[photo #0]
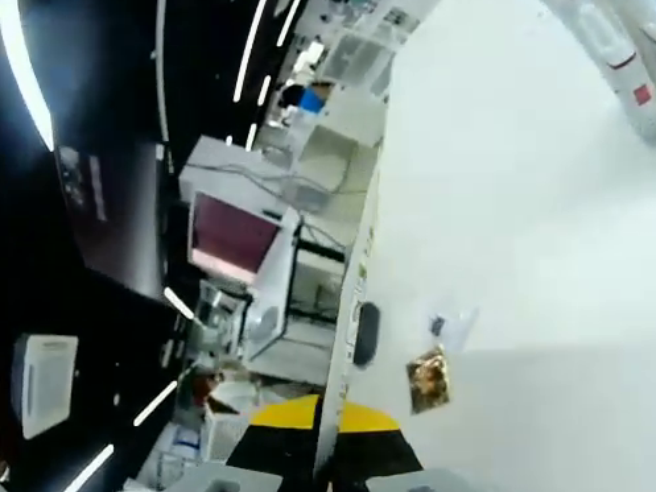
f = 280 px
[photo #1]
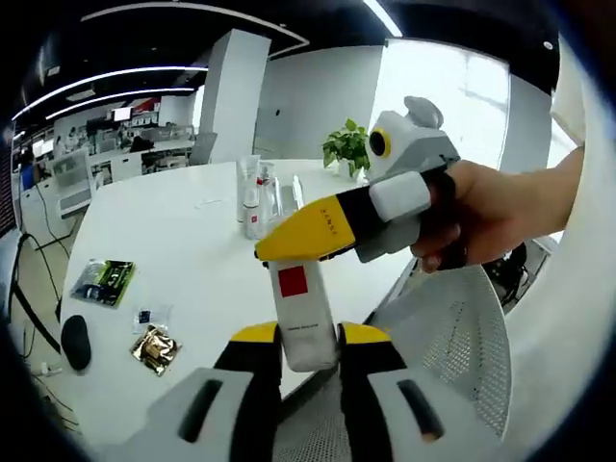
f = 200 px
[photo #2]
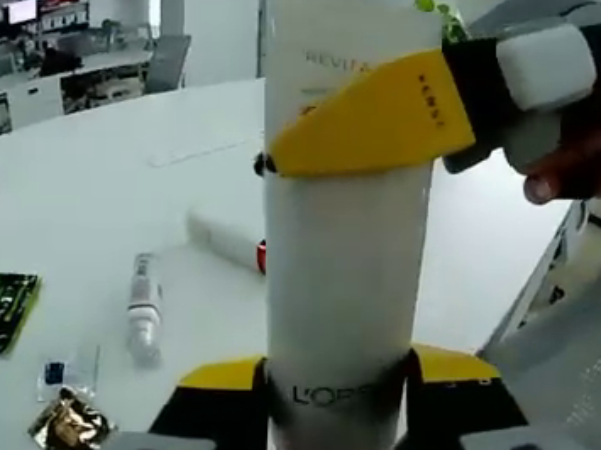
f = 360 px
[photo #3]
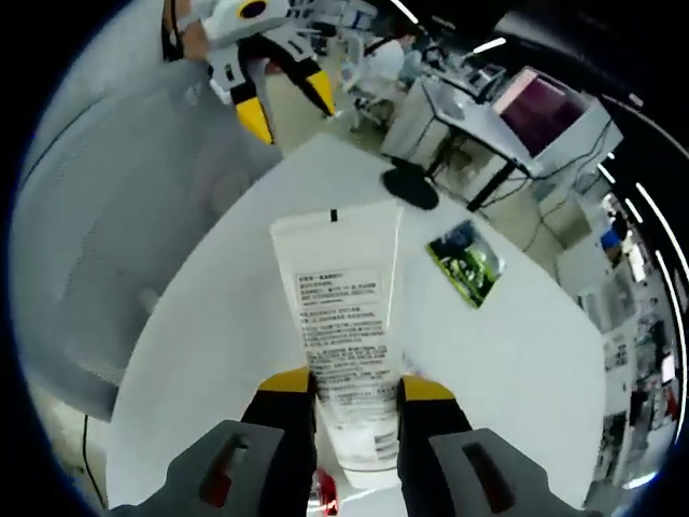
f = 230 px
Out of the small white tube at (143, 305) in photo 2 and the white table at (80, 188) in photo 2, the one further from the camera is the white table.
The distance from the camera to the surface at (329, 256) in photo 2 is 3.2 in.
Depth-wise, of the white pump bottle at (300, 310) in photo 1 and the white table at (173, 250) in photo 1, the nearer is the white pump bottle.
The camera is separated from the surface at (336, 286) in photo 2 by 3.3 in.
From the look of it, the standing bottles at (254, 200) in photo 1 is 16.9 in from the camera.
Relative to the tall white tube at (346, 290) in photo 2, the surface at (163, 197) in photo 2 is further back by 17.0 in.
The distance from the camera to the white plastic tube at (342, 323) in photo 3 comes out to 3.7 in.
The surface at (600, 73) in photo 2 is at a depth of 3.0 in.
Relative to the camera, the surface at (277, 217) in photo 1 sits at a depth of 4.8 in.
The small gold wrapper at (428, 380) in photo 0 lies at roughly 10.4 in from the camera.
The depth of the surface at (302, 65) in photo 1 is 105.3 in.
